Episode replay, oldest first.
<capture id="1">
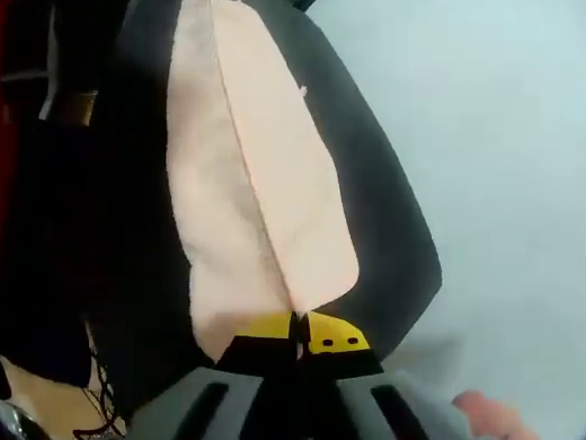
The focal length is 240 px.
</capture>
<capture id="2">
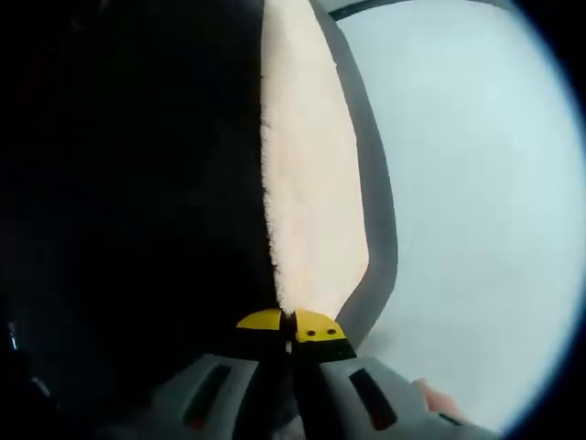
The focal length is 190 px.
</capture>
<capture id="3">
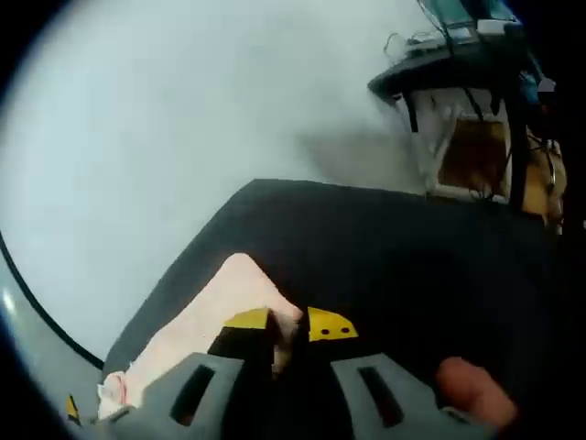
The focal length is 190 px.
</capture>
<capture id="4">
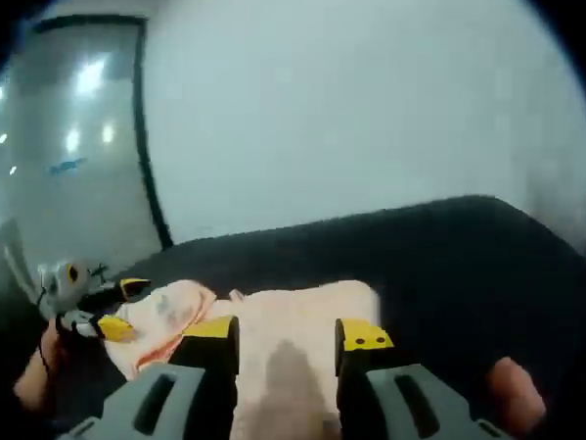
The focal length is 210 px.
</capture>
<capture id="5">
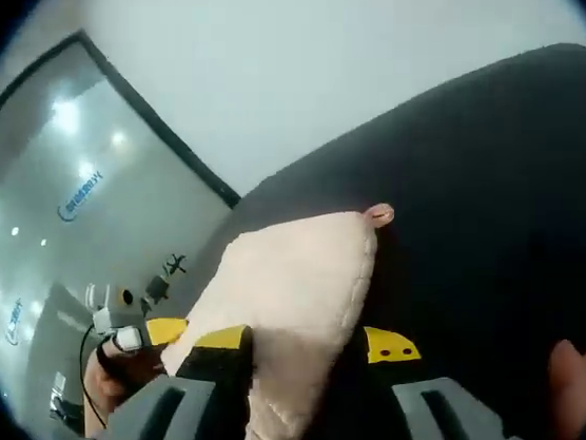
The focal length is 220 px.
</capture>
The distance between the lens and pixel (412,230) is 14 cm.
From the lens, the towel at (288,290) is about 13 cm away.
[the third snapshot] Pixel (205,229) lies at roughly 50 cm from the camera.
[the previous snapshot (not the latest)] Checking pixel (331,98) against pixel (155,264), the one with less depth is pixel (331,98).
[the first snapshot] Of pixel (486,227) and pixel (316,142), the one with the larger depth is pixel (486,227).
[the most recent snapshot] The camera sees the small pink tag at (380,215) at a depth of 17 cm.
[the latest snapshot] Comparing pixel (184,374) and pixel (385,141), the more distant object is pixel (385,141).
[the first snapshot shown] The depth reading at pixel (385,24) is 56 cm.
